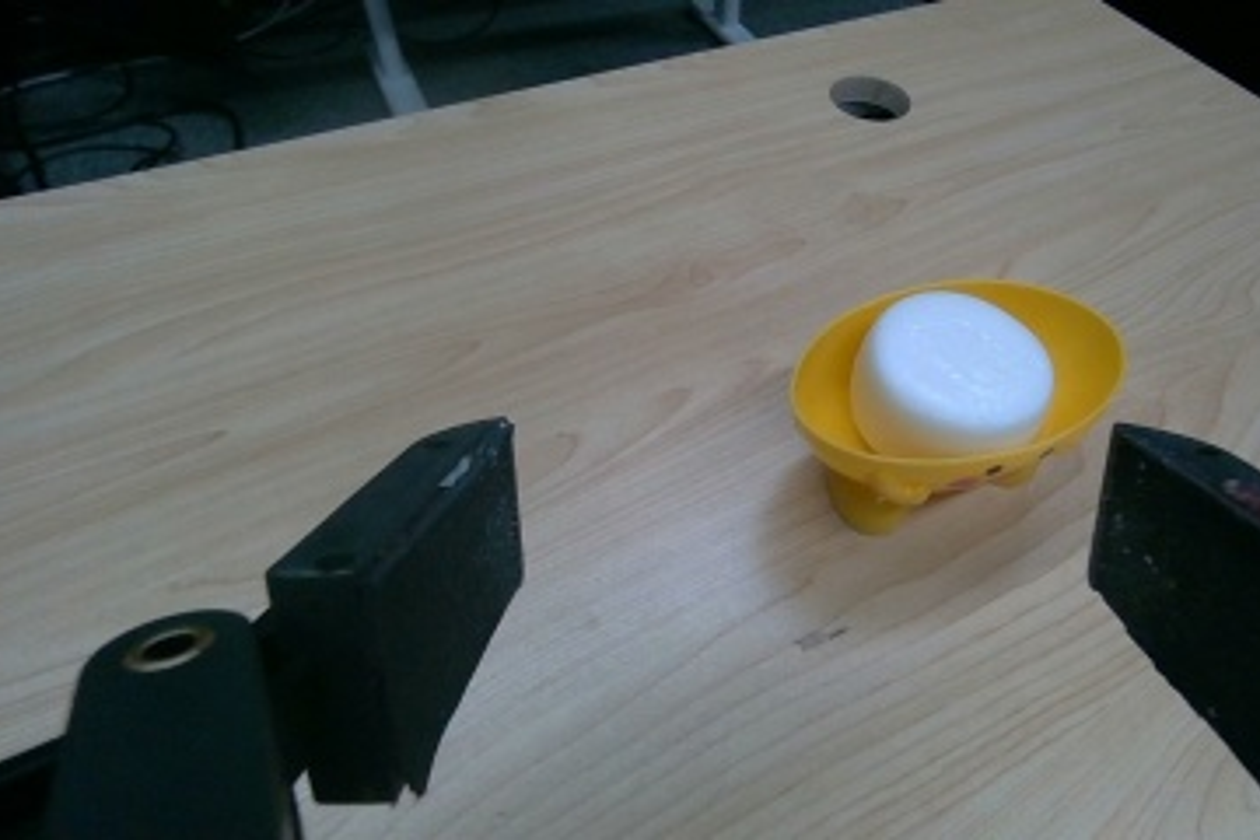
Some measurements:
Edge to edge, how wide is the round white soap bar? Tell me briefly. The breadth of the round white soap bar is about 2.5 inches.
